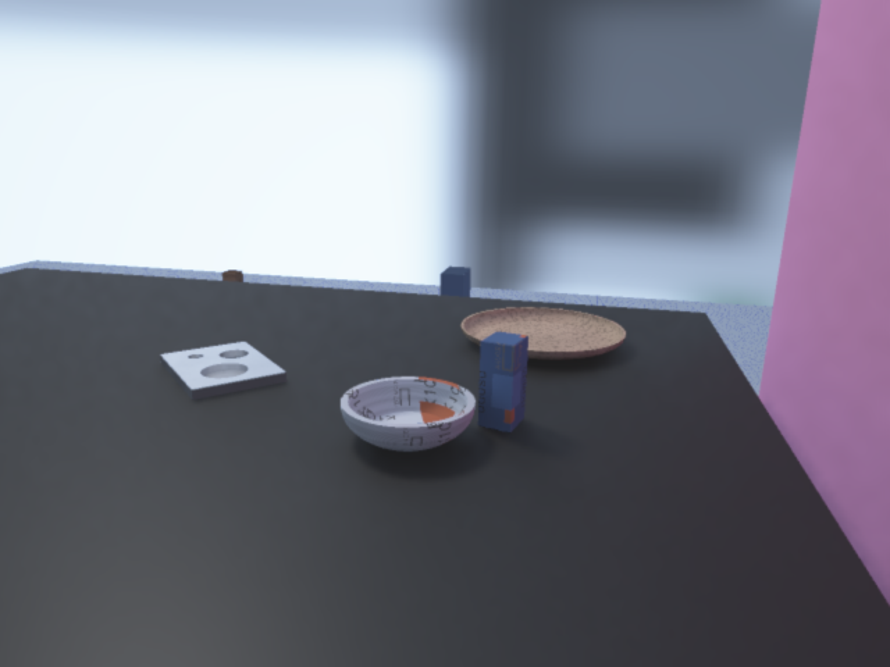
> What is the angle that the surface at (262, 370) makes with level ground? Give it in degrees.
2°
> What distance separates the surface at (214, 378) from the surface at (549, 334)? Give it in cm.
32.8 centimeters
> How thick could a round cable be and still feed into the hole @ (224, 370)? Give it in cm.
3.7 centimeters
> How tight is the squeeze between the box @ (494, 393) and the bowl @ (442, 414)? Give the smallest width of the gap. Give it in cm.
0.6 centimeters
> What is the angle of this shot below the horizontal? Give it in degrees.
16°
